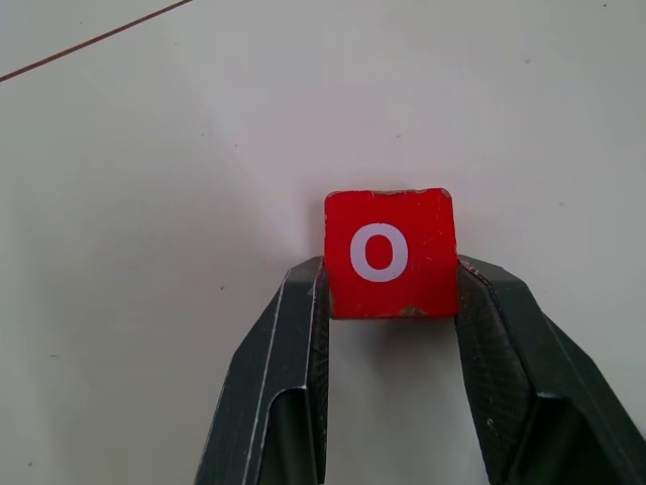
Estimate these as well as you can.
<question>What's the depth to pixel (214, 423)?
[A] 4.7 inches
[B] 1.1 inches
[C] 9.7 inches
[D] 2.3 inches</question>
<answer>D</answer>
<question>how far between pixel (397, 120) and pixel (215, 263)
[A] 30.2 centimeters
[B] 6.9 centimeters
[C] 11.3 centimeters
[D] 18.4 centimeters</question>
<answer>B</answer>
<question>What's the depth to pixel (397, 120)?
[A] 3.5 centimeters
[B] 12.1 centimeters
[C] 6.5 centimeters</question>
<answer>B</answer>
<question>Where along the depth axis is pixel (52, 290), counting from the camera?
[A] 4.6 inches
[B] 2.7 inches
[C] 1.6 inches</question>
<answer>A</answer>
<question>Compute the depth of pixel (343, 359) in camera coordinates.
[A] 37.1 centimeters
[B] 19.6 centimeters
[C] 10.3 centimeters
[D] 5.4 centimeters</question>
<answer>C</answer>
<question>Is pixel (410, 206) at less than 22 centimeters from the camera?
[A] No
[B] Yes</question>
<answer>B</answer>
